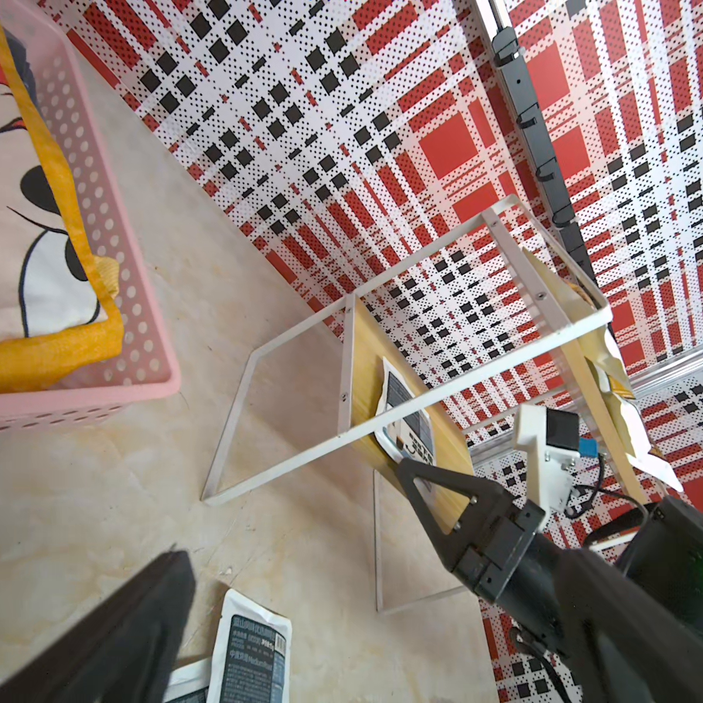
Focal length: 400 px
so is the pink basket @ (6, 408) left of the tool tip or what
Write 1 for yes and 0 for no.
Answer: 1
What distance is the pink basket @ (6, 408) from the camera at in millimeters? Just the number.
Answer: 192
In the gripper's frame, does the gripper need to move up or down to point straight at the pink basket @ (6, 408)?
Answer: down
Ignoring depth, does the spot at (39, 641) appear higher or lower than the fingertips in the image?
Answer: lower
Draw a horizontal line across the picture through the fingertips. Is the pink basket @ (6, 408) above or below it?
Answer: above
